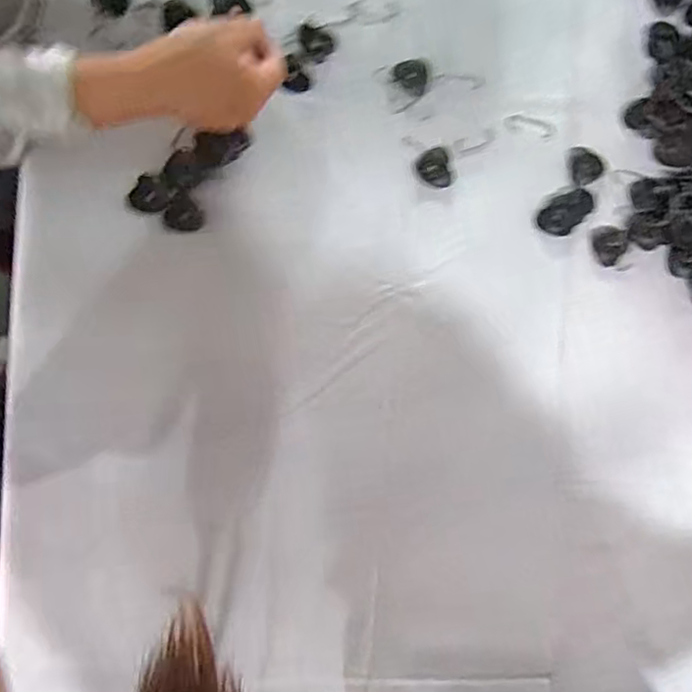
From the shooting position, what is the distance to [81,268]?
513 millimetres

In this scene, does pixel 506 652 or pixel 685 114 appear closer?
pixel 506 652

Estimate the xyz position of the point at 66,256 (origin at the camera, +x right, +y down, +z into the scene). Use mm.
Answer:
(-239, -76, 512)

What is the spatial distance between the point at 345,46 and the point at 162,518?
0.454 metres

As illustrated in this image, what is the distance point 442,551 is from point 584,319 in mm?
245

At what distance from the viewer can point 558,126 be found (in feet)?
1.837

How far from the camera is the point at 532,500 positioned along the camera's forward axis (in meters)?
0.539

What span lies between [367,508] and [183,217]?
303 mm

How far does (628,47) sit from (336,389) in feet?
1.392

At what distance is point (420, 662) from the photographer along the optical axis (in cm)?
50.1

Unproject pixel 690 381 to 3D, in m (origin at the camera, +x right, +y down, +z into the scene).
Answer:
(0.312, 0.032, 0.545)

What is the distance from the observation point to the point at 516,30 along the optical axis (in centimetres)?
57.3

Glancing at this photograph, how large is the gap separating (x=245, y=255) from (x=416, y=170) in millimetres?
173

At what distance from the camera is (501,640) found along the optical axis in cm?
50.9

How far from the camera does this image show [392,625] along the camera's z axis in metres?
0.506

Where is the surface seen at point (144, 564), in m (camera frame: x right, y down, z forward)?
(-0.172, 0.187, 0.508)

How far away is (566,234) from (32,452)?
0.511 metres

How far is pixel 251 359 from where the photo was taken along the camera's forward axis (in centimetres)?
52.5

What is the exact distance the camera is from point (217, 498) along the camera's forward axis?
20.19 inches
